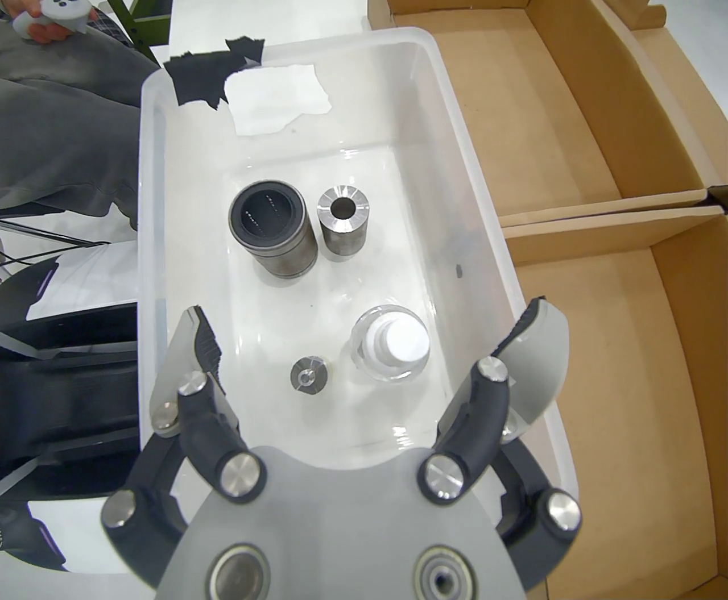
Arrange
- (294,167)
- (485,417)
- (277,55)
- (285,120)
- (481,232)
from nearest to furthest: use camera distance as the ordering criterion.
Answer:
1. (485,417)
2. (481,232)
3. (277,55)
4. (285,120)
5. (294,167)

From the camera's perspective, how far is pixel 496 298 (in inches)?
5.81

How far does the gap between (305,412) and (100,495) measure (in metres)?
0.482

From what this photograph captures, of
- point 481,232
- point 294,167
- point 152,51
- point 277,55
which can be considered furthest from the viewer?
point 152,51

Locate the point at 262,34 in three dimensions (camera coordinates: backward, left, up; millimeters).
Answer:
(-305, 110, 303)

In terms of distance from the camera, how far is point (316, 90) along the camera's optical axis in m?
0.201

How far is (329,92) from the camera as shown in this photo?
0.671 ft

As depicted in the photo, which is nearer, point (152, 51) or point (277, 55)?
point (277, 55)

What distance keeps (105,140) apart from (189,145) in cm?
25.7

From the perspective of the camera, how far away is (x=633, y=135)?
227mm

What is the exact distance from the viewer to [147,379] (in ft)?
0.413

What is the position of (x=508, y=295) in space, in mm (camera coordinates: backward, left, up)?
(-138, -79, -3)

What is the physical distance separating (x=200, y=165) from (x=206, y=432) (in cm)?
25.7

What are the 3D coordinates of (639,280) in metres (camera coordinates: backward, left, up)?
(-0.231, -0.263, 0.008)

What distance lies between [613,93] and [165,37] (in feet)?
2.557

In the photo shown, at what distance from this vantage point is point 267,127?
22.5cm

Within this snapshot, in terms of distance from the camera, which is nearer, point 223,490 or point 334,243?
point 223,490

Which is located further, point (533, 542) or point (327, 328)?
point (327, 328)

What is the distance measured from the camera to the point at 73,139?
33.2 cm

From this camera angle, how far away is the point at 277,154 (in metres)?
0.254

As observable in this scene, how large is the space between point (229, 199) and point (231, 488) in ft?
0.842

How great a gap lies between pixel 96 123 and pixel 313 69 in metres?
0.363

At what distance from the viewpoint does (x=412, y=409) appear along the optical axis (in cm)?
21.6
